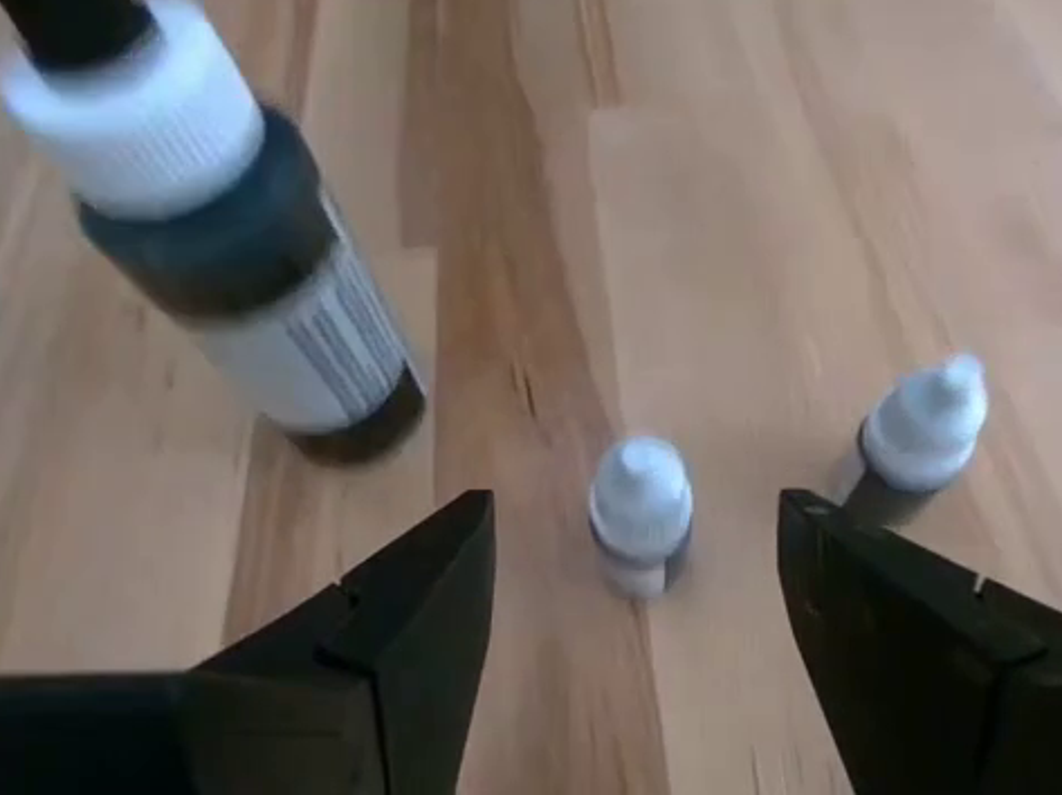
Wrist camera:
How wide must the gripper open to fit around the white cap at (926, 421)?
It's about 16 millimetres across.
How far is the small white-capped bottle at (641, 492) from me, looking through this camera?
Estimated at 111 millimetres.
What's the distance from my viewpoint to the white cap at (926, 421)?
Depth: 118 millimetres.
